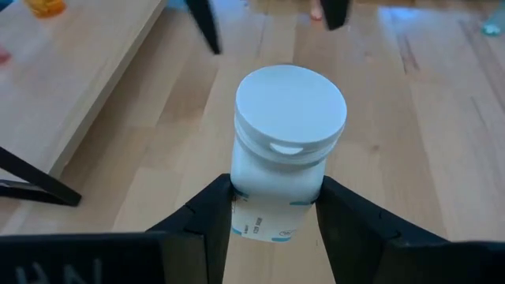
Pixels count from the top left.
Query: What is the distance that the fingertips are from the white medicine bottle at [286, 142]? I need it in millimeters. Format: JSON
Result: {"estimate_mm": 37}
